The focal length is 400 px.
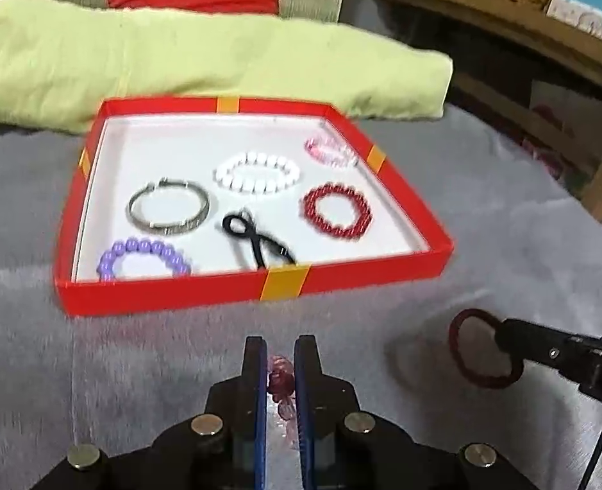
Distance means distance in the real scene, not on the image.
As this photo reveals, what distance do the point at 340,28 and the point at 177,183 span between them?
15.63 inches

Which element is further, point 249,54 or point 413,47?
point 413,47

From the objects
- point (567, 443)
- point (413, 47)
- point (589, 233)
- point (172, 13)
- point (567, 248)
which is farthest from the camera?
point (413, 47)

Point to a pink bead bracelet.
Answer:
[283, 393]

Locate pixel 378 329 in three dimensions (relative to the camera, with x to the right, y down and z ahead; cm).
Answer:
(4.9, 5.3, 24.1)

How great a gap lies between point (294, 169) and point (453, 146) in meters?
0.300

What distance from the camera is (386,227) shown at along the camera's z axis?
12.59 inches

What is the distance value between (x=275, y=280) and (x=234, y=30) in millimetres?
393

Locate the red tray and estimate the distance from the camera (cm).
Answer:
[416, 207], 31.5 cm

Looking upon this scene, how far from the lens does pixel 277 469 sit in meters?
0.164

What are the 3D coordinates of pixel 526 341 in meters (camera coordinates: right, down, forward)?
(0.121, 0.050, 0.181)

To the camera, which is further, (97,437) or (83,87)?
(83,87)

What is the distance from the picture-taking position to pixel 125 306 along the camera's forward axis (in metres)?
0.210

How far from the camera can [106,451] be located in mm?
150

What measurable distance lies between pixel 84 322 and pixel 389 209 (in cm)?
26.0

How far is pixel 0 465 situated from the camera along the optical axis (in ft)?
0.409

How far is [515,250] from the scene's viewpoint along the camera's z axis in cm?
34.9

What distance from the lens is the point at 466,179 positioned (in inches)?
17.74

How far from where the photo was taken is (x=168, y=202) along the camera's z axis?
29.4 centimetres
